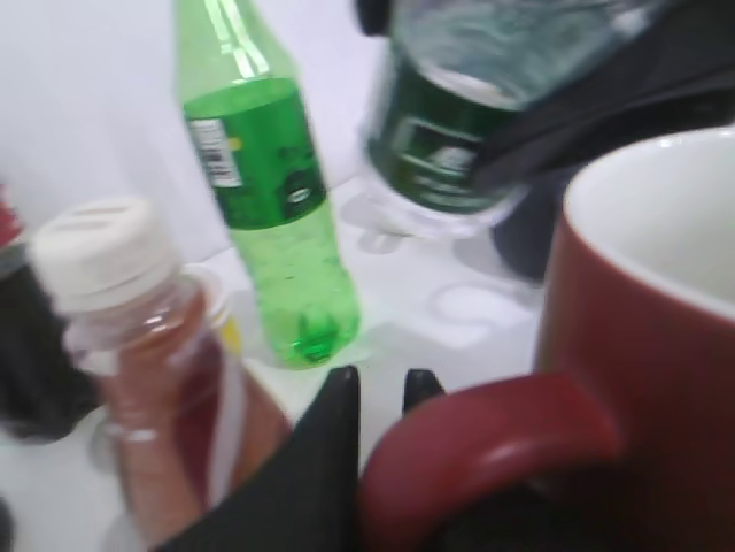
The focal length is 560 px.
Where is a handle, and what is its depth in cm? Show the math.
Pixel: (488, 442)
Opposite edges: (360, 501), (596, 395)
Span in pixels = √((596 - 360)² + (501 - 395)²) = 259 px
Real span ≈ 3.5 cm
Distance from the camera = focal length · real span / span in pixels = 560 · 3.5 / 259 = 7.6 cm
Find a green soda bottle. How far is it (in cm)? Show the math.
Pixel: (262, 185)
Opposite edges: (212, 192), (319, 163)
Span in pixels = √((319 - 212)² + (192 - 163)²) = 111 px
Real span ≈ 5.3 cm
Distance from the camera = focal length · real span / span in pixels = 560 · 5.3 / 111 = 26.7 cm
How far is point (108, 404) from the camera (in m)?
0.149
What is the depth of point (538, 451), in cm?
7.1
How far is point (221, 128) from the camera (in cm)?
25.3
